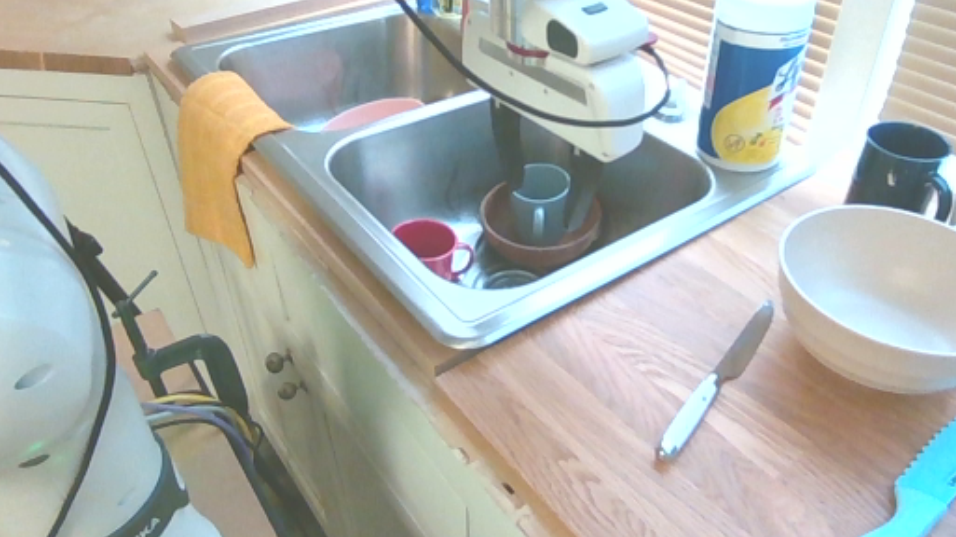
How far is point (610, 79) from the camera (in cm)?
53.0
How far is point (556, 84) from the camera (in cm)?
58.2
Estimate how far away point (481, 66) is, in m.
0.663
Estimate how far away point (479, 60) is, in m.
0.662
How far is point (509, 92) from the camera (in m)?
0.641
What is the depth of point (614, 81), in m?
0.531
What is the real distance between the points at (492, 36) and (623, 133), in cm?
15.9
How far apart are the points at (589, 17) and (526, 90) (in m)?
0.107
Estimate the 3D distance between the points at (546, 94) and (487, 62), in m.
0.084
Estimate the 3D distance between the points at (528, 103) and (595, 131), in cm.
8.5
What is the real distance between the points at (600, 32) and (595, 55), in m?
0.016
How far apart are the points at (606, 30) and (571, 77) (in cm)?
5.6
